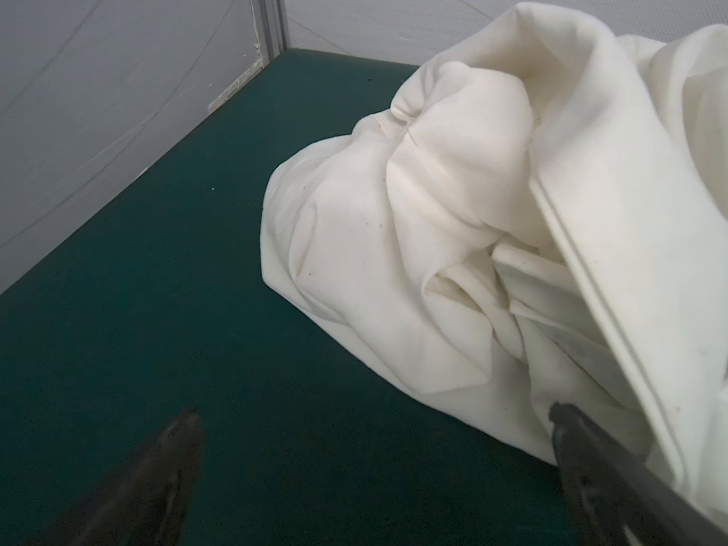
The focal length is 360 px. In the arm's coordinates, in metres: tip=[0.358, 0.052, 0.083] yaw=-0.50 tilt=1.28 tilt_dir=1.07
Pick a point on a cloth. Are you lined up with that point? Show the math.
Cloth: pixel (568, 231)
Where the gripper would land if it went straight down: (371, 506)
Gap right in the image ≈ 0.051 m
Gap up in the image ≈ 0.035 m
Image right, in the arm's axes = (cos(yaw), sin(yaw)) = (cos(-0.50), sin(-0.50)) = (0.878, -0.479)
Image up, in the arm's axes = (-sin(yaw), cos(yaw)) = (0.479, 0.878)
Move = gap right · image right + gap up · image up = 0.051 · (0.878, -0.479) + 0.035 · (0.479, 0.878) = (0.062, 0.006) m
Target = tip + move = (0.358, 0.052) + (0.062, 0.006) = (0.420, 0.058) m
Distance to move = √(0.062² + 0.006²) = 0.062 m
Lined up (within 0.02 m)? 0.062 ≥ 0.02, so no
